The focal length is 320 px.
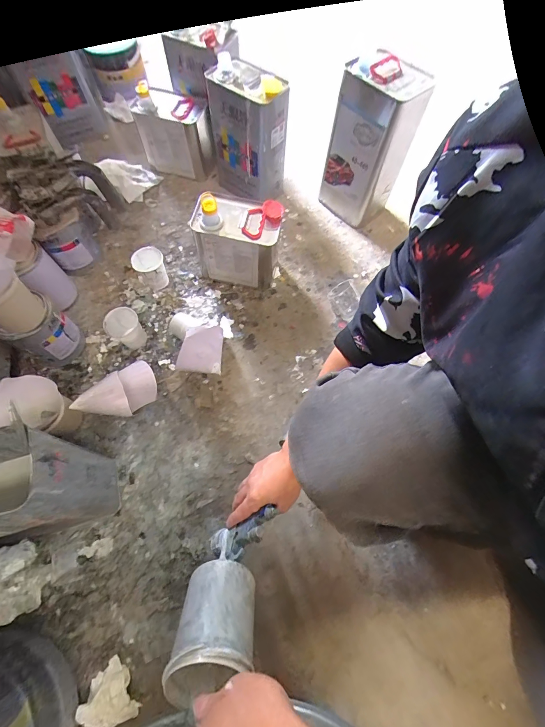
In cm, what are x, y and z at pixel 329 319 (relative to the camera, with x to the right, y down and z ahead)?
(13.5, -10.3, 76.1)

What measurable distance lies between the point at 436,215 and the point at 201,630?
44.9cm

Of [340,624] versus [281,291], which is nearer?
[340,624]

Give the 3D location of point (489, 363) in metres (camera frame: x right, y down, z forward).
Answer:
(0.126, 0.000, 0.186)

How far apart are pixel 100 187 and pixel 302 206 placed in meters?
0.508

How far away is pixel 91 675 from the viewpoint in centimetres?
49.2

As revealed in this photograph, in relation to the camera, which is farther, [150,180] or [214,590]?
[150,180]

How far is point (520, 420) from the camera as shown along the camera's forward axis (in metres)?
0.172

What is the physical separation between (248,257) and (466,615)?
74.2 cm

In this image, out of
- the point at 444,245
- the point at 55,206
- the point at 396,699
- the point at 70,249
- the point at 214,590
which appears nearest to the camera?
the point at 444,245

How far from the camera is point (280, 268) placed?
0.815 m

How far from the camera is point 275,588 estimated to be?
544 millimetres

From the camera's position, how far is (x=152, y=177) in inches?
35.64

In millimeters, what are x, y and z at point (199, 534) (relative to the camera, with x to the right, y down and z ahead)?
(-131, 304, 574)

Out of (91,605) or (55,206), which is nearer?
(91,605)

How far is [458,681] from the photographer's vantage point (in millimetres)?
499

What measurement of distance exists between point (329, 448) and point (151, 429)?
1.650ft

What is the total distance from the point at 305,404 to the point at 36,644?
589 millimetres

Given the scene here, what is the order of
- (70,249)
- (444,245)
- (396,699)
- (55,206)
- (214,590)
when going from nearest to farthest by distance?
(444,245) < (214,590) < (396,699) < (55,206) < (70,249)

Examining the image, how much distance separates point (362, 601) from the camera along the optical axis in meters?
0.537

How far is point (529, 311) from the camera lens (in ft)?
0.559

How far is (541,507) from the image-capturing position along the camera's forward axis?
177mm

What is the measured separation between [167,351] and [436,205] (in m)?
0.603
